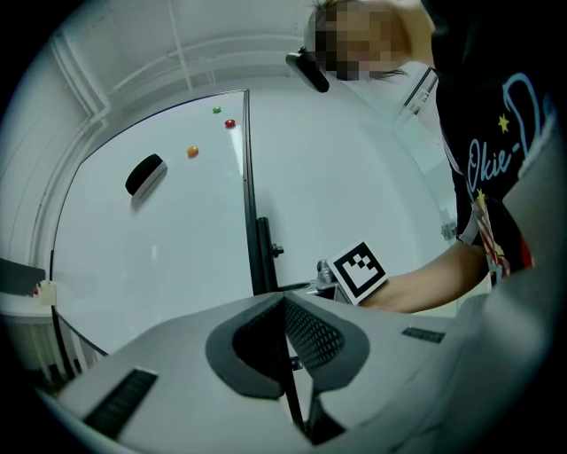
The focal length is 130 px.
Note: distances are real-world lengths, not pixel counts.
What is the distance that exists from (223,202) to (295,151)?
27.63 inches

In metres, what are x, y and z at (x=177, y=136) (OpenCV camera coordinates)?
(-0.274, -0.233, 0.258)

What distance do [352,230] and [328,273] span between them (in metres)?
0.53

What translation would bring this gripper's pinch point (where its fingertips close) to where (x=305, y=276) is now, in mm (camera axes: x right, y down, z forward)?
(91, 164, 436)

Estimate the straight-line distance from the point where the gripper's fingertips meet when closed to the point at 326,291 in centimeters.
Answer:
7.9

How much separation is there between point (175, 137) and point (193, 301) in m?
0.39

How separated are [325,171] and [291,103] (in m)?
0.83

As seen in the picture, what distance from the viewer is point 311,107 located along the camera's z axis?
94.1 centimetres

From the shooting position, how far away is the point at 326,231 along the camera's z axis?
61.5cm

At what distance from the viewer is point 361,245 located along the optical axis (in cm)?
15.6

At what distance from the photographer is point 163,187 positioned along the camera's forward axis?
0.21m

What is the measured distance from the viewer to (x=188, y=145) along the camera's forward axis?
0.814ft

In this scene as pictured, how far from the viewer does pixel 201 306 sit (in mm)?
166

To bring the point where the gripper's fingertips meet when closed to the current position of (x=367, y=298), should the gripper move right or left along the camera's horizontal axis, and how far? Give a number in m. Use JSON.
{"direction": "right", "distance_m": 0.097}

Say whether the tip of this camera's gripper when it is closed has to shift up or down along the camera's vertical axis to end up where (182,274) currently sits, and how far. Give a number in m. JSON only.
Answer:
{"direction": "down", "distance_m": 0.025}

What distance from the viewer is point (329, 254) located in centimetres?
58.5

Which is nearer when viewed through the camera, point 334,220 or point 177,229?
point 177,229

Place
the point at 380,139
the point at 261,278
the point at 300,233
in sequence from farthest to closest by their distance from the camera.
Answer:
the point at 380,139
the point at 300,233
the point at 261,278

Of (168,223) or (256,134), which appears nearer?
(168,223)

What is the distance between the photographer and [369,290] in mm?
133

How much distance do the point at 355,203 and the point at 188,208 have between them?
74.6 centimetres

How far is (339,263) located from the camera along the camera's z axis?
15.3cm

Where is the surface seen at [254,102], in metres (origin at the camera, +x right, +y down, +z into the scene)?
(-0.240, -1.083, 0.912)

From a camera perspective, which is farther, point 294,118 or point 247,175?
point 294,118

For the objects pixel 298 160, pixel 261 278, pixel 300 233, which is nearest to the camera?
pixel 261 278

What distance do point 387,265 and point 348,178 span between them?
0.54 metres

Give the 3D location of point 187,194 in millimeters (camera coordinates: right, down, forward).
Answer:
(-175, -57, 214)
